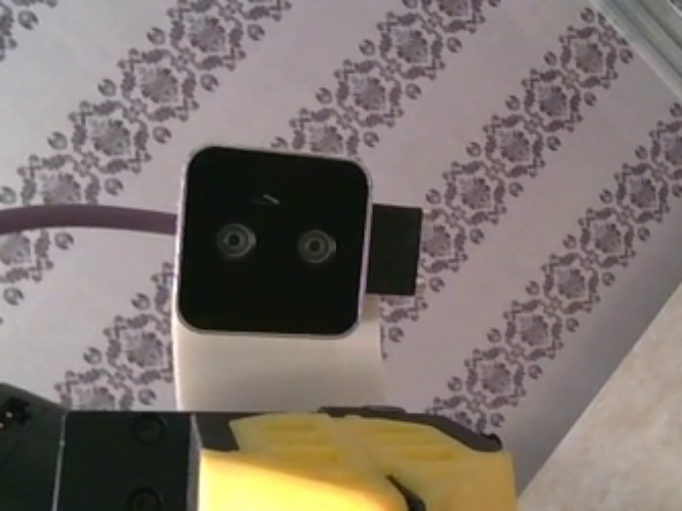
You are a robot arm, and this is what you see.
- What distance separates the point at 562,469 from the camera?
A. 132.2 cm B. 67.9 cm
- B. 67.9 cm
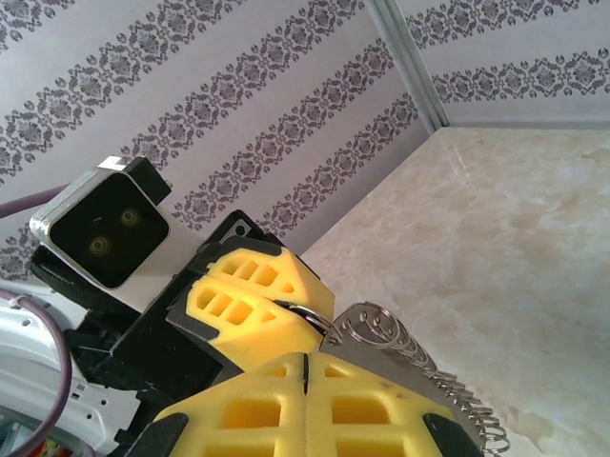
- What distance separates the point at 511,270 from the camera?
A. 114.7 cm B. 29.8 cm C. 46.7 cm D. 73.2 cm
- C. 46.7 cm
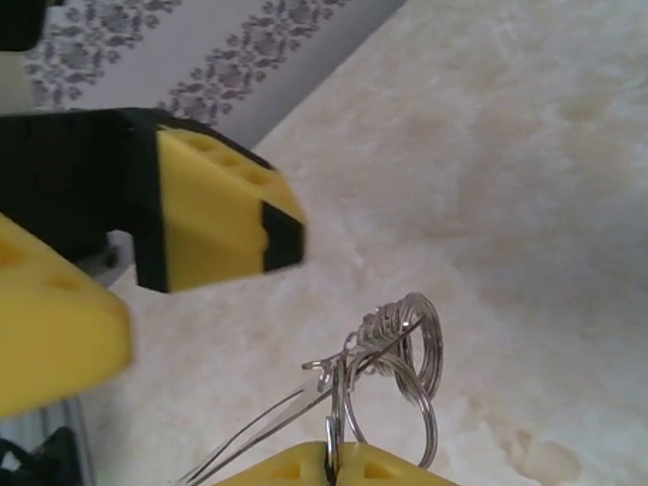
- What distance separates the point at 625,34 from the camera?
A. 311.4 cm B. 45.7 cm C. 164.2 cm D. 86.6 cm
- B. 45.7 cm
